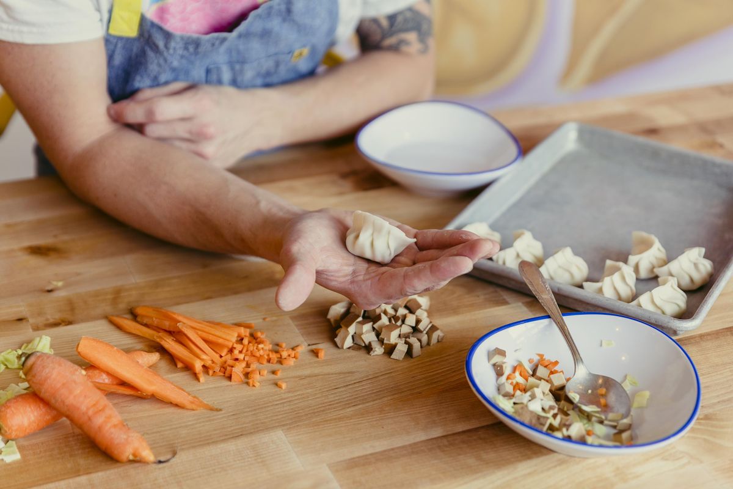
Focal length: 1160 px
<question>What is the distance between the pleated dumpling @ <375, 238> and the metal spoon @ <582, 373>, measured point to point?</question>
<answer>20.0 centimetres</answer>
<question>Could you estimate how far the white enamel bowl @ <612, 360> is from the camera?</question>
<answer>92.7 centimetres</answer>
